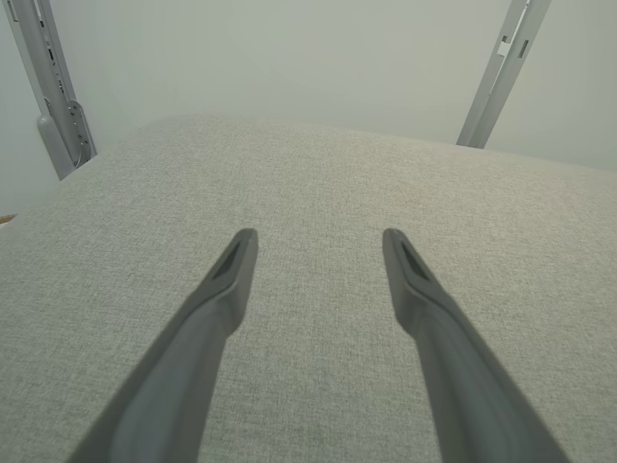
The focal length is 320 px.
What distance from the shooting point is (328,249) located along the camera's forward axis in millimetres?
249

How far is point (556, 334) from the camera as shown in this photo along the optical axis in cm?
21.0

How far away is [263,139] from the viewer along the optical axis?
1.305ft

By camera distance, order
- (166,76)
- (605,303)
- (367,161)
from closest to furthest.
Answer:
(605,303) < (367,161) < (166,76)

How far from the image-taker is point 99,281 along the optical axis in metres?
0.21

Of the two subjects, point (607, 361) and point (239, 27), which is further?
point (239, 27)

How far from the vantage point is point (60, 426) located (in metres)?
0.15

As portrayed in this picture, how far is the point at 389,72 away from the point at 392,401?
0.69m

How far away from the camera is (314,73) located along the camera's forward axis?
2.285 ft

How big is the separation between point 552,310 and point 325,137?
31.7 cm

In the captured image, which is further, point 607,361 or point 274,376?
point 607,361

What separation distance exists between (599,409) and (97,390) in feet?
0.94

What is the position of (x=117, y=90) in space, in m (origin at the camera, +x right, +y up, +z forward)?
(-0.466, 0.346, 0.742)

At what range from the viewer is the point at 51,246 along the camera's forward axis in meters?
0.23

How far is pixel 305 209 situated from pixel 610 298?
0.26m

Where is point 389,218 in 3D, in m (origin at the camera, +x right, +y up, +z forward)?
(0.074, 0.012, 0.285)

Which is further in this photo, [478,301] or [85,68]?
[85,68]

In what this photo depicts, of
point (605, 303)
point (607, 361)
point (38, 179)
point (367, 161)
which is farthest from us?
point (38, 179)

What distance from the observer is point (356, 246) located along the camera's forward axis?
0.836 feet

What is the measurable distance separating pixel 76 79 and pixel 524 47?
3.374 feet

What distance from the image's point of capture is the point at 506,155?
0.46 meters

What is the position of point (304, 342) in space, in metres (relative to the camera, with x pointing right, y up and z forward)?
(-0.002, -0.068, 0.194)

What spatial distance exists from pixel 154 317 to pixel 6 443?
8.8 centimetres
